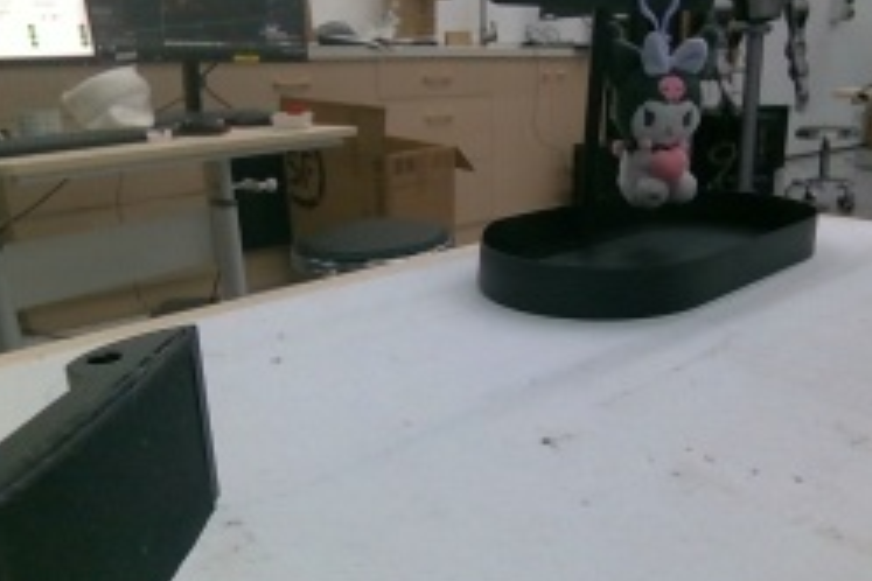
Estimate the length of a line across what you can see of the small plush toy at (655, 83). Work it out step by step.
Real size: about 13.1 cm
Opposite edges: (644, 205), (662, 17)
Size in pixels = sqrt((662 - 644)^2 + (205 - 17)^2) = 189 px
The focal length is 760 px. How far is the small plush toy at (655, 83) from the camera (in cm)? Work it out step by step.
Depth = focal length * real size / size in pixels = 760 * 13.1 / 189 = 52.7 cm
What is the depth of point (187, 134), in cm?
168.2
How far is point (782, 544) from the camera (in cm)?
22.4
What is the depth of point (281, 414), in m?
0.315
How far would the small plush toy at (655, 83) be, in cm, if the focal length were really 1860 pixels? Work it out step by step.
Depth = focal length * real size / size in pixels = 1860 * 13.1 / 189 = 128.9 cm
